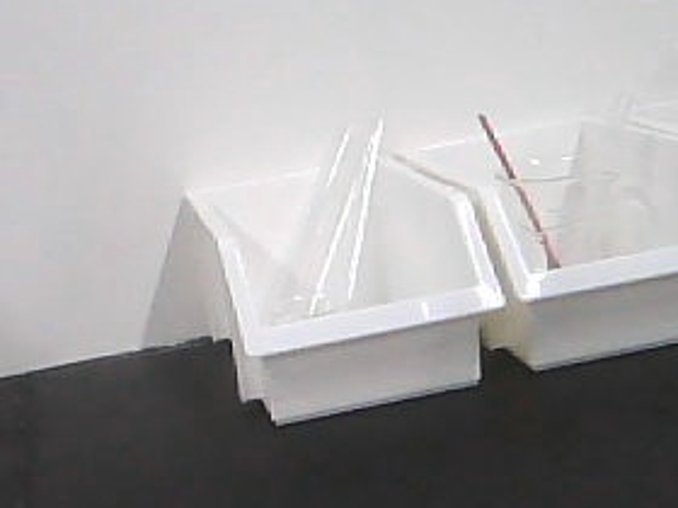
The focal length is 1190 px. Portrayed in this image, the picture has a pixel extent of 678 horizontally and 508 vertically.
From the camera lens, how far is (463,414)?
696 mm

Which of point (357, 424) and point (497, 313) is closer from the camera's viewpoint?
point (357, 424)

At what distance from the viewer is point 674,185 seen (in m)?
0.804

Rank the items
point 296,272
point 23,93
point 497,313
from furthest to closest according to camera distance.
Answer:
point 296,272
point 23,93
point 497,313

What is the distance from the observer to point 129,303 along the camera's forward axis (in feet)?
2.922

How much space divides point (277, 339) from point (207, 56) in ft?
0.894

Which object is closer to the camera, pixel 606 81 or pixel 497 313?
pixel 497 313

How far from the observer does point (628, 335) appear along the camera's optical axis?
0.754 meters

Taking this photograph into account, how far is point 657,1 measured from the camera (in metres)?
0.942

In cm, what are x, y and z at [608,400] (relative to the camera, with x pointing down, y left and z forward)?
(8.2, -15.0, 69.0)

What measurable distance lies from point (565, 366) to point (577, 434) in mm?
103

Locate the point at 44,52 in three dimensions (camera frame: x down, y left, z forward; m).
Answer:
(-0.143, 0.207, 0.836)

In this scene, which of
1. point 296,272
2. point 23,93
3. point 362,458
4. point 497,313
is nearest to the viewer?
point 362,458

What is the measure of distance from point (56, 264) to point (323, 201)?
8.00 inches

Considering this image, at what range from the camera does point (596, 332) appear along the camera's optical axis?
2.456ft

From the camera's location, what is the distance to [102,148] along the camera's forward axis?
0.861 metres

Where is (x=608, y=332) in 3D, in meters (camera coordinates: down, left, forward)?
(0.048, -0.162, 0.751)

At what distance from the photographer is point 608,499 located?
574mm

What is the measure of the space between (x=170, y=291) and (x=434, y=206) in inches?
9.19

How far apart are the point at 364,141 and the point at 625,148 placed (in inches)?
7.23

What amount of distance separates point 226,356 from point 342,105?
20.7 cm

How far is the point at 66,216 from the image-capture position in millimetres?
865

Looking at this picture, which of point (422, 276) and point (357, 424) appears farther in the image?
point (422, 276)
